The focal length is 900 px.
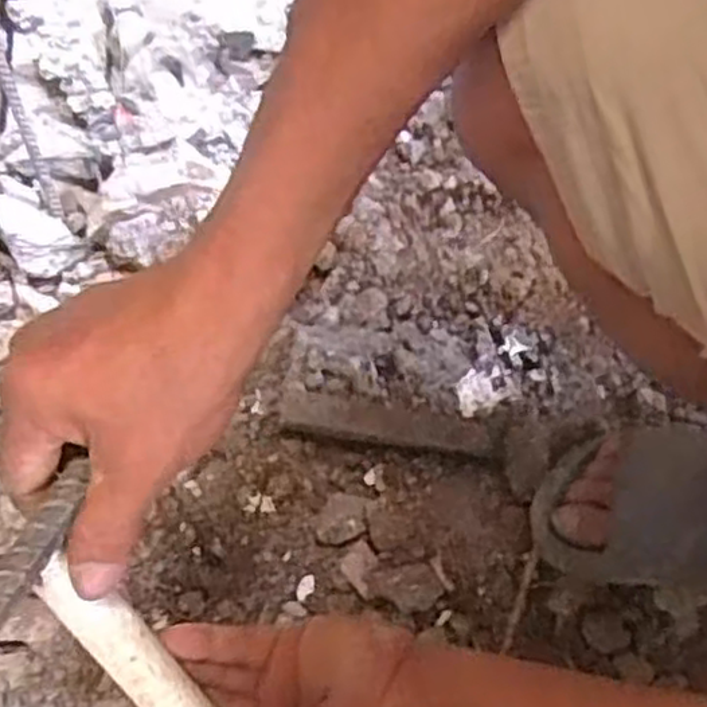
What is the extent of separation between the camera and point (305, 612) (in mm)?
676

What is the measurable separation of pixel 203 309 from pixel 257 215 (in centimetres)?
4.0

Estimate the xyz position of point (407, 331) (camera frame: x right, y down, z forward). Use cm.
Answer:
(4.6, -1.7, 75.5)

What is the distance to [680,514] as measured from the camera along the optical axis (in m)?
0.606

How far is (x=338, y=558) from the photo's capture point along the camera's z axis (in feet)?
2.283

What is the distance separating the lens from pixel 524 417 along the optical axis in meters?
0.723

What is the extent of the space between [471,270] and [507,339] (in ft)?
0.235

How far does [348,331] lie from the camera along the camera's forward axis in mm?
758

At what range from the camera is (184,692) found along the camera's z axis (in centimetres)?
40.2

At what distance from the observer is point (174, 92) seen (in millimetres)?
906

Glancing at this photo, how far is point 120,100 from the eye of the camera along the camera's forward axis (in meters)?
0.890

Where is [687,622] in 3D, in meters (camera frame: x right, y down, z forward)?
(0.246, 0.198, 0.643)

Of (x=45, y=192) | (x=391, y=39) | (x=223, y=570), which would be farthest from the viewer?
(x=45, y=192)

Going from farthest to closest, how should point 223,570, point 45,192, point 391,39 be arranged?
1. point 45,192
2. point 223,570
3. point 391,39

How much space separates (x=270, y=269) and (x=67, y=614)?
174 mm

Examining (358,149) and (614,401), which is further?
(614,401)

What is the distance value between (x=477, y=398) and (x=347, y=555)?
6.38 inches

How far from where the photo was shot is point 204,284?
0.339 meters

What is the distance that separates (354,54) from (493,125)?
8.1 cm

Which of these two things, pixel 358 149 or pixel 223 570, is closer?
pixel 358 149

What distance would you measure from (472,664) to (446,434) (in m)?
0.346

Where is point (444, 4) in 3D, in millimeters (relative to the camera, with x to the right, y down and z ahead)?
(31, -115, 309)

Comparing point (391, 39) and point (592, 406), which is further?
point (592, 406)
